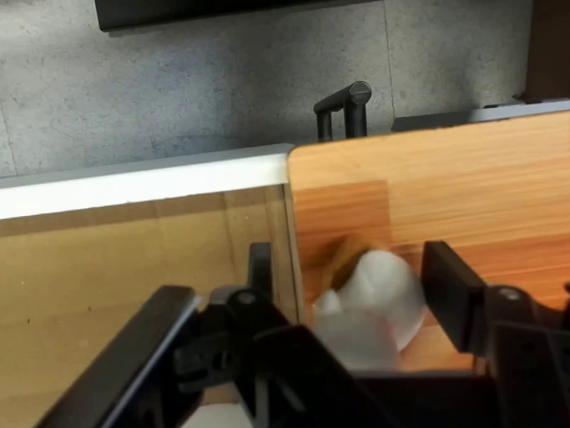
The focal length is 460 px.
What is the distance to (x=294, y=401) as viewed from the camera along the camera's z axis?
0.08 meters

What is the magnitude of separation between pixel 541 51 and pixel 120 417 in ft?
2.42

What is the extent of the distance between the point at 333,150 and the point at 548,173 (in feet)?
0.27

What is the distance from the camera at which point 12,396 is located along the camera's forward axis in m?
0.29

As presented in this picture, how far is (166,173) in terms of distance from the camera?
18.7cm

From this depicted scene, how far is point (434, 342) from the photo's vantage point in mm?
186

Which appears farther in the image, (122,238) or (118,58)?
(118,58)

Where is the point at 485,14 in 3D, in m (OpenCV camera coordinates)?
(0.299, -0.297, 0.699)

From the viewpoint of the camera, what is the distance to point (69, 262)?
0.27m

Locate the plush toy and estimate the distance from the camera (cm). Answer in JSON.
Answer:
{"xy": [375, 300], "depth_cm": 16.2}

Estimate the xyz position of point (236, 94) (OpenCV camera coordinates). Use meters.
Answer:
(-0.076, -0.185, 0.718)

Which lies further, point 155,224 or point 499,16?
point 499,16

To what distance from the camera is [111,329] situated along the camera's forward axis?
28.2cm

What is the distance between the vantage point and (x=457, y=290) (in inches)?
5.62

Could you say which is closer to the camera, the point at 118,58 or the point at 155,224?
the point at 155,224

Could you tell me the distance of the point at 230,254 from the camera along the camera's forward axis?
10.75 inches

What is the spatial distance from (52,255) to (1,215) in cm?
8.6

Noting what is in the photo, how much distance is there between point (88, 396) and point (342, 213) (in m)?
0.11
